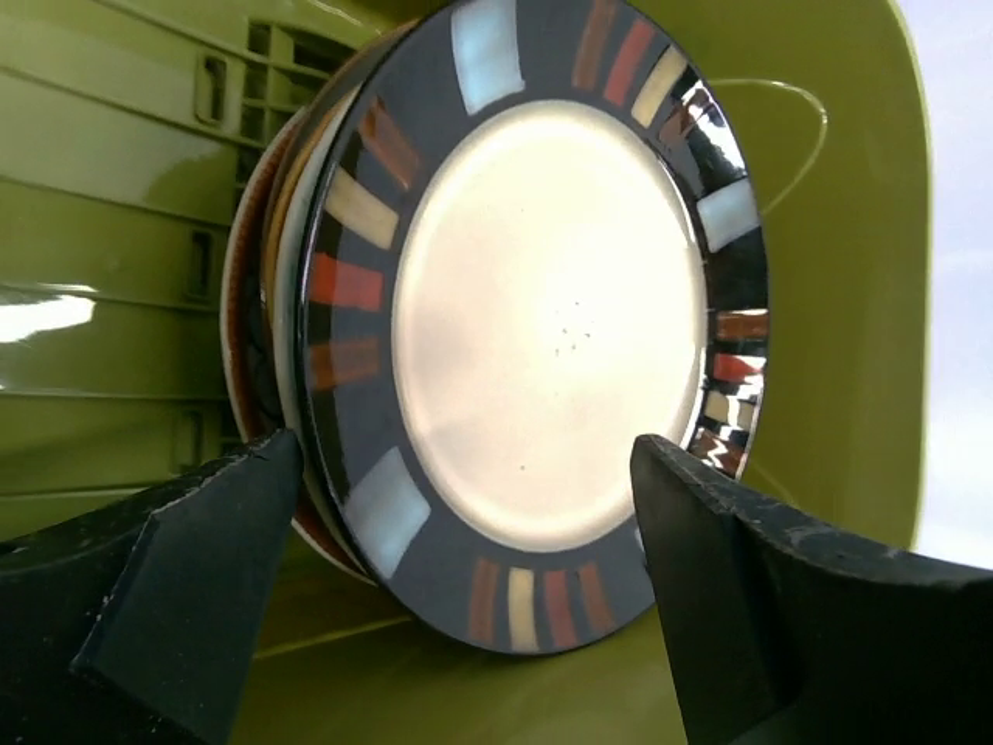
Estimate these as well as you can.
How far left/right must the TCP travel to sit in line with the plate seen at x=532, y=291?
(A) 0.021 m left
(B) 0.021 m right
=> B
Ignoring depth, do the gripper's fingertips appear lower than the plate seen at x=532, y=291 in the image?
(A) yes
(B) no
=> A
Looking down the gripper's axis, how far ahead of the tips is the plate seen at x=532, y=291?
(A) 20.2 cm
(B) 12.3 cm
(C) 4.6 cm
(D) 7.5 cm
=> D
